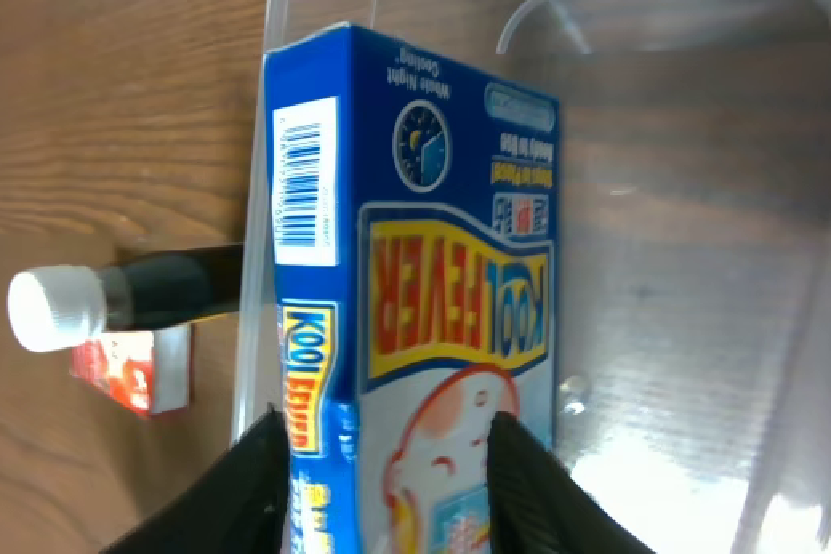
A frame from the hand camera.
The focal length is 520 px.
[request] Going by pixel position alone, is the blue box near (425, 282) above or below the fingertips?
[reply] above
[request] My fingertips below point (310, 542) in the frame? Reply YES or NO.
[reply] NO
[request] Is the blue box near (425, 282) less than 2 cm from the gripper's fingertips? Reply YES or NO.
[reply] NO
